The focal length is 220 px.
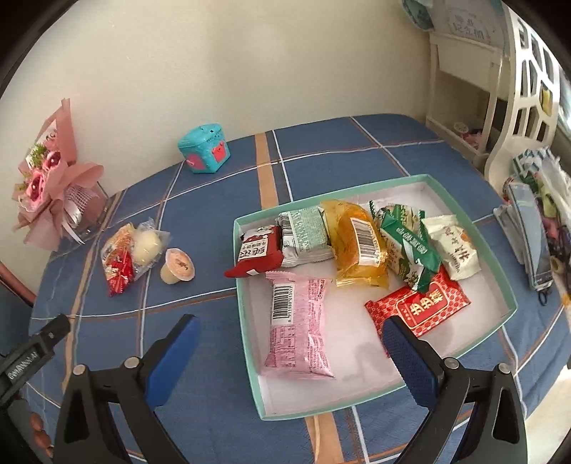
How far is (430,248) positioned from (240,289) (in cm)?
18.9

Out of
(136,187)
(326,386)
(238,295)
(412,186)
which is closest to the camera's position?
(326,386)

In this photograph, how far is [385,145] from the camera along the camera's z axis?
0.37 meters

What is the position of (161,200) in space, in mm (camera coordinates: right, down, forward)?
(-256, -102, 380)

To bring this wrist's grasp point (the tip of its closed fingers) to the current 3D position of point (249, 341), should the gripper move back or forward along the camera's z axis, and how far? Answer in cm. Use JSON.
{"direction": "forward", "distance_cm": 5.9}

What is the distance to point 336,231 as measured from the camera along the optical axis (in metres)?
0.23

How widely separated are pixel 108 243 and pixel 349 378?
1.371 feet

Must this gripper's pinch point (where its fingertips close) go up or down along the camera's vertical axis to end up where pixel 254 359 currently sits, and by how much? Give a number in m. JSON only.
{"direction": "down", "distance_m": 0.061}

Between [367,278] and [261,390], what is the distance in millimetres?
140

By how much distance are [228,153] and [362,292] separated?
1.242 ft

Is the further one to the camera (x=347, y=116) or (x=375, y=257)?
(x=347, y=116)

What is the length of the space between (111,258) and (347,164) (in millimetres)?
440

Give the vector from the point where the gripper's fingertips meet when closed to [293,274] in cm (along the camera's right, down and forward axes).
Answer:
(0.3, -1.4, 8.9)

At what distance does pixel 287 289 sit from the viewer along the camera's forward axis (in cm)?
19.4

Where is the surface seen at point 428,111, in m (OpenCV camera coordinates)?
(0.403, -0.406, 0.444)

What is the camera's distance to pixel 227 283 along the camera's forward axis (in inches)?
9.94

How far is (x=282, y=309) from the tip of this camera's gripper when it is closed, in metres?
0.06

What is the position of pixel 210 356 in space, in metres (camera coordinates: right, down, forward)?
(-0.084, 0.112, 0.204)

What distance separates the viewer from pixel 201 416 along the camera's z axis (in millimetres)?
165

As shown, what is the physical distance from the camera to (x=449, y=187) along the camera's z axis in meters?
0.28

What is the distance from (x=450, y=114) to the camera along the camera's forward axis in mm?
426

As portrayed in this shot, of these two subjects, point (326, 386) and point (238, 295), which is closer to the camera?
point (326, 386)

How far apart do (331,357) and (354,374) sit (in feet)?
0.09

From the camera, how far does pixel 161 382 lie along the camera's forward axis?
0.202ft

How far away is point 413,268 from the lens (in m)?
0.18

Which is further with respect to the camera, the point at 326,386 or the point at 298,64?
the point at 298,64

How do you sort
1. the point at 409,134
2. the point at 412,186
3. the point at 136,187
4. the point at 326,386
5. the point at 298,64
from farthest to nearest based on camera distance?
the point at 136,187
the point at 409,134
the point at 298,64
the point at 412,186
the point at 326,386
